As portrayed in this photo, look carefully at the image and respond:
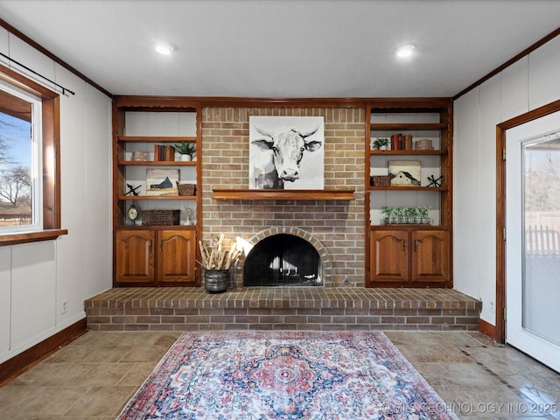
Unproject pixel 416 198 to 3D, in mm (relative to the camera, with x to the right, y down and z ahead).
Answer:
(1656, -144, 3715)

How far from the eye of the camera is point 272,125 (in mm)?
3471

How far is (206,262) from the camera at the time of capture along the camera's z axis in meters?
3.26

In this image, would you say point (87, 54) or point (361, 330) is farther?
point (361, 330)

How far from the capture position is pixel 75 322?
283cm

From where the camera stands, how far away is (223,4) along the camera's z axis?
1.88 meters

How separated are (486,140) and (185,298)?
10.9 ft

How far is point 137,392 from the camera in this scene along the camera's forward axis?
1979 mm

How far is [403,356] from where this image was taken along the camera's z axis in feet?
8.16

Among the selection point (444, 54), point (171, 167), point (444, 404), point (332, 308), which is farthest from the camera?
point (171, 167)

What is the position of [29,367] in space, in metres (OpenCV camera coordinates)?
(-1.87, 1.17, 2.28)

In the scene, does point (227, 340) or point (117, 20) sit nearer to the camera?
point (117, 20)

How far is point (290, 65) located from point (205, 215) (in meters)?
1.86

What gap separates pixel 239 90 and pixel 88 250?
7.37 feet

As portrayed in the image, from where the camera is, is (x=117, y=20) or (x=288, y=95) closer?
(x=117, y=20)

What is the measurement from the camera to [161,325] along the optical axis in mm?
3010

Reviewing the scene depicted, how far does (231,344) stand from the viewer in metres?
2.69

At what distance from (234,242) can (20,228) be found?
1.90 m

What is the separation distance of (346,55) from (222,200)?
6.49ft

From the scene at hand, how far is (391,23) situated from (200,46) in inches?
55.2

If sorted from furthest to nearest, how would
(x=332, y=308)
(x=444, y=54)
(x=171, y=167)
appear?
(x=171, y=167)
(x=332, y=308)
(x=444, y=54)

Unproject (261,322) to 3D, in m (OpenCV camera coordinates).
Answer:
(-0.19, 1.11, 3.03)

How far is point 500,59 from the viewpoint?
101 inches
